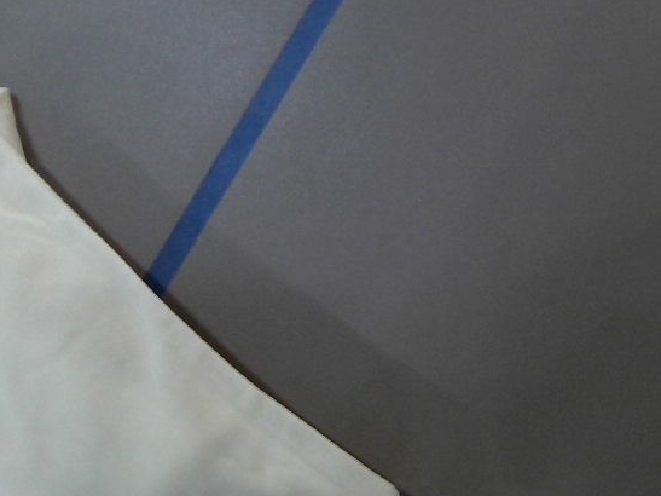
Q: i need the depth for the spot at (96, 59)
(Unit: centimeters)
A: 22.1 cm
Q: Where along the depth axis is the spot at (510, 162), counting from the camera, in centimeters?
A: 17.5 cm
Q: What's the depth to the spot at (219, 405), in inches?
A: 6.7 in
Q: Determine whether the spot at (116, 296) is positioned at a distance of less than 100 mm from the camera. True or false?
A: false
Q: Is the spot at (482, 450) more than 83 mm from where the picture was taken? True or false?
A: true
